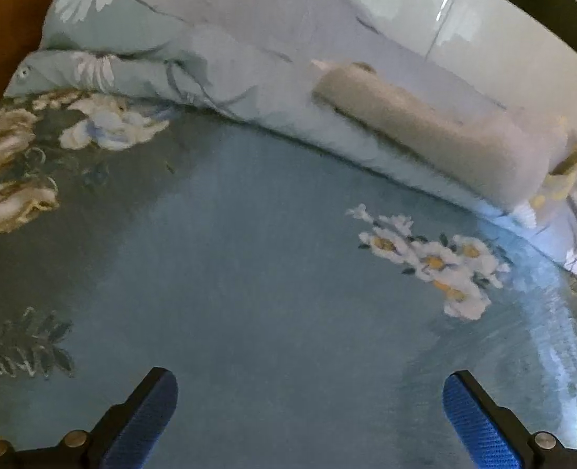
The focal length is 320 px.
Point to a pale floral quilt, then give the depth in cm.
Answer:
[208, 59], 39.6 cm

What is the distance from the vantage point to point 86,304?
214 mm

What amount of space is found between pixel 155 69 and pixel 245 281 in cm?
37.1

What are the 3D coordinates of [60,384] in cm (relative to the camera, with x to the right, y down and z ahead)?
(-16.2, 9.8, 16.6)

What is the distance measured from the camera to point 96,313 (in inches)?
8.35

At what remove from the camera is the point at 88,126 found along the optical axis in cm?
38.0

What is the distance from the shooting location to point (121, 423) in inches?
2.68

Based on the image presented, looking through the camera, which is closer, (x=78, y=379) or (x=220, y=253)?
(x=78, y=379)

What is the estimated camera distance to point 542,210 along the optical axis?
401 millimetres

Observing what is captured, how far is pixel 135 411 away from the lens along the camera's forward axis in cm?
7.4

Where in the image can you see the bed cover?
[281,274]

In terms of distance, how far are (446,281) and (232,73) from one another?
379mm

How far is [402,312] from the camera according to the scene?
27.7 centimetres

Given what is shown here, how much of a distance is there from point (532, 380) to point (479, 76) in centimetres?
164.2

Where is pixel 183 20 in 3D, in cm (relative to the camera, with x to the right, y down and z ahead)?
(-16.6, -33.7, 40.4)

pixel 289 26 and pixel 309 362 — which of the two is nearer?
pixel 309 362

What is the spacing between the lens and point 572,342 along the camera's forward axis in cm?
29.2

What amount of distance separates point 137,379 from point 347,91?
15.45 inches

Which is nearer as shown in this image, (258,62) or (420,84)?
(258,62)
